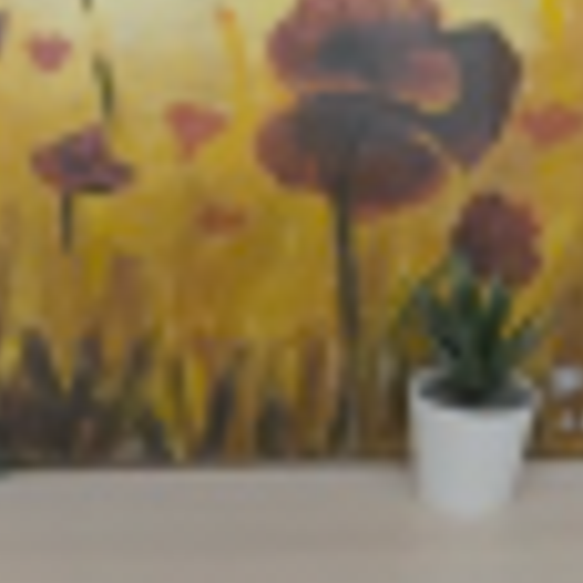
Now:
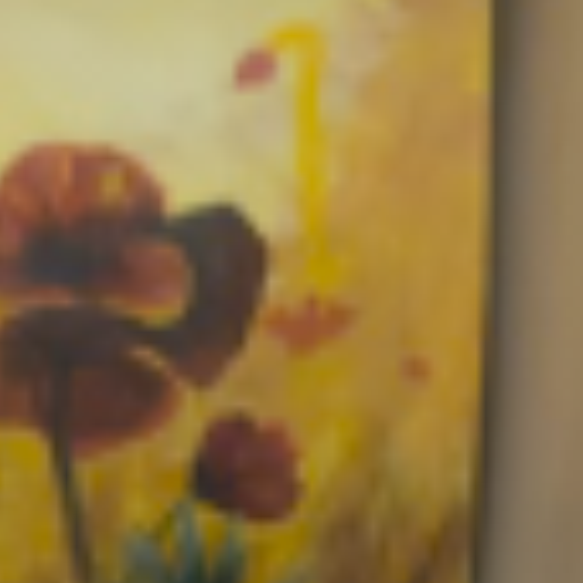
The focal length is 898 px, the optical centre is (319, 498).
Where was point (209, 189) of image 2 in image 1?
[476, 12]
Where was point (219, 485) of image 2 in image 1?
[477, 250]
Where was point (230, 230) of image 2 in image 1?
[491, 45]
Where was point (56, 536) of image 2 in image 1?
[327, 293]
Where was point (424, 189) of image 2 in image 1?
out of view
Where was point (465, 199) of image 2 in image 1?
out of view
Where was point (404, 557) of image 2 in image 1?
out of view
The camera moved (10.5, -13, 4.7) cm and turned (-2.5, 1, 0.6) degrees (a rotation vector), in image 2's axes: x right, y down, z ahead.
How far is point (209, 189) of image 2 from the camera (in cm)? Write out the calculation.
Same point in image 1: (476, 12)
Lens distortion: too large to triangulate
Estimated depth ≈ 31.7 cm
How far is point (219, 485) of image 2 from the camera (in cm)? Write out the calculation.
Same point in image 1: (477, 250)
Lens distortion: too large to triangulate
Estimated depth ≈ 36.0 cm
